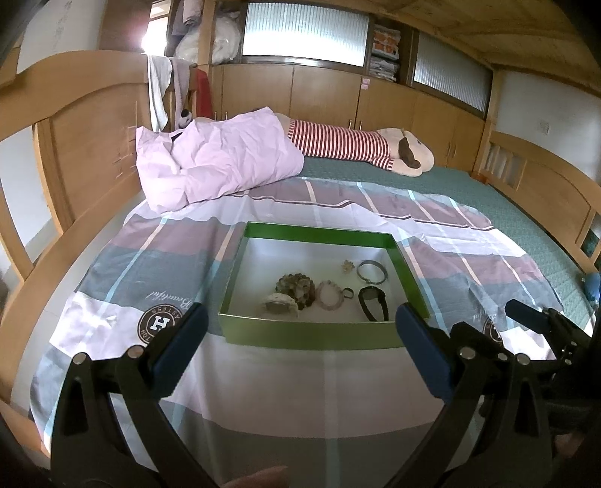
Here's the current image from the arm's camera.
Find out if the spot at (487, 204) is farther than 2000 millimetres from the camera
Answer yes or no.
no
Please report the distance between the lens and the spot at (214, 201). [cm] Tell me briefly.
Looking through the camera, the spot at (214, 201) is about 59 centimetres away.
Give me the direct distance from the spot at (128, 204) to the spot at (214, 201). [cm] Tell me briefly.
Measured point to point, the spot at (128, 204) and the spot at (214, 201) are 26 centimetres apart.
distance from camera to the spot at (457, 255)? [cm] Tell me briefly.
The range from the camera to the spot at (457, 255) is 51 centimetres.
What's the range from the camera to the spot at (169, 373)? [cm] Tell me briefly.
Looking through the camera, the spot at (169, 373) is about 7 centimetres away.
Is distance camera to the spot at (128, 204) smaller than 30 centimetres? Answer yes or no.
no
